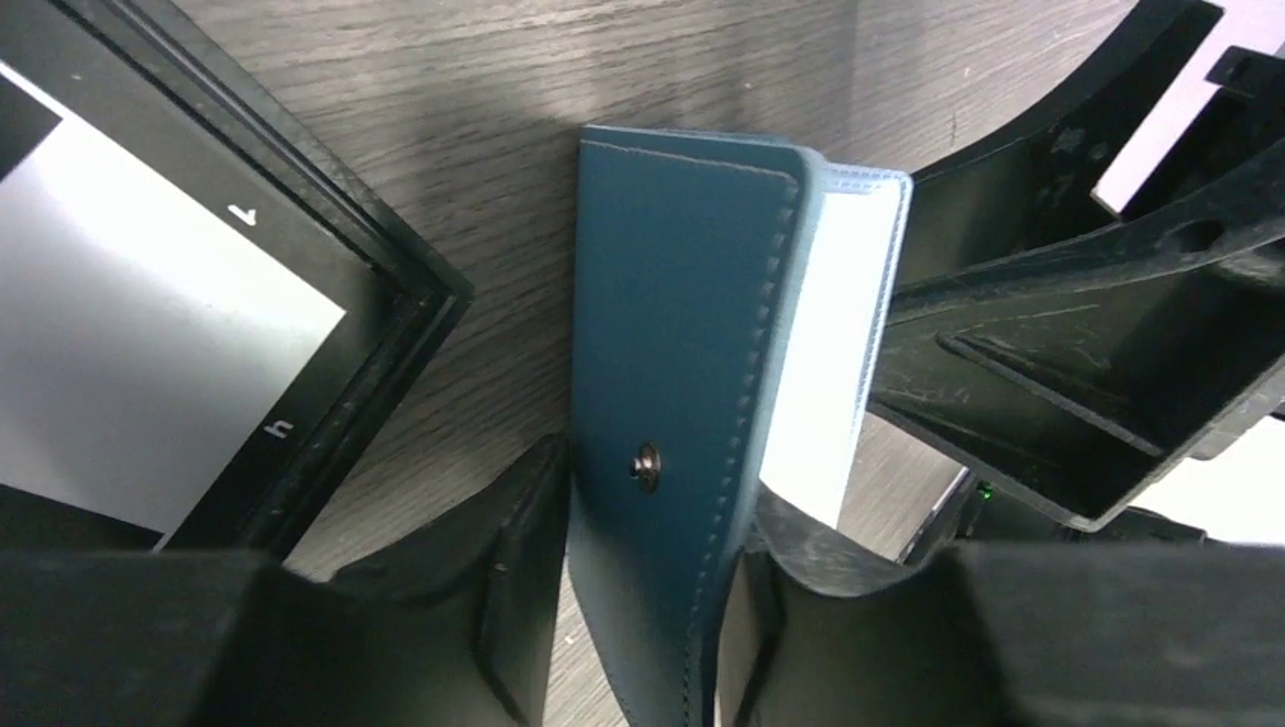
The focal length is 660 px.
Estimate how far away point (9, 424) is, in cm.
6.9
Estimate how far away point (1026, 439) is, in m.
0.150
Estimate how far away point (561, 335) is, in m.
0.152
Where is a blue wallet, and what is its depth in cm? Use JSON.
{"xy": [738, 235], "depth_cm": 8.4}
